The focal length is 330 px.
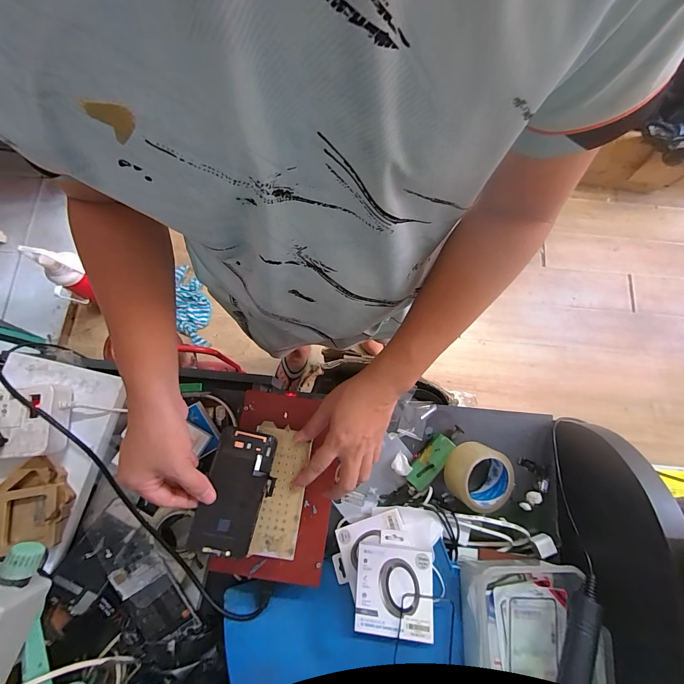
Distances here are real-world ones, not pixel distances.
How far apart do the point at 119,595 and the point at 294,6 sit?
681mm

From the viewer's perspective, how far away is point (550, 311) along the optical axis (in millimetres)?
1485

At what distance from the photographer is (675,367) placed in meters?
1.411

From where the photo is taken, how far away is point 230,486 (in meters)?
0.410

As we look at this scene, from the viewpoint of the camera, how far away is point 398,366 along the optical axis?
393 millimetres

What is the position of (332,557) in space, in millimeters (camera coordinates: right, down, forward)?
(-16, 342, 525)

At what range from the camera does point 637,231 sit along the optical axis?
5.141 ft

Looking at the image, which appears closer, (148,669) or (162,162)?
(162,162)

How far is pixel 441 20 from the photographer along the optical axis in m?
0.144

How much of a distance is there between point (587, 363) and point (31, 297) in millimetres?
2481

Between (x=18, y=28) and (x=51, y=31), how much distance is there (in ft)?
0.044

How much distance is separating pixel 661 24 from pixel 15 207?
2.296m

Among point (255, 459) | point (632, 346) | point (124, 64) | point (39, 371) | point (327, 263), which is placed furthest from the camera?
point (632, 346)

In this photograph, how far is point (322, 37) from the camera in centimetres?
15.0

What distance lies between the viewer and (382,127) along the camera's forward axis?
17.8 cm

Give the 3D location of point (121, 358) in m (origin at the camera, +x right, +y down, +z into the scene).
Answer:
(-0.235, 0.017, 0.351)

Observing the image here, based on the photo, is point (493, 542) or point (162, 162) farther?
point (493, 542)

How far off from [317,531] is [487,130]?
508mm

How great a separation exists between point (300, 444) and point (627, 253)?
5.809 feet

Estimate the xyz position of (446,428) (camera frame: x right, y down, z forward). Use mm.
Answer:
(190, 156, 598)

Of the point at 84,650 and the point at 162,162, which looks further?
the point at 84,650

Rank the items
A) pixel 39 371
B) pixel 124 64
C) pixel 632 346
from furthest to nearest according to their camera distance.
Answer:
1. pixel 632 346
2. pixel 39 371
3. pixel 124 64

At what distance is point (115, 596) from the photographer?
478 mm
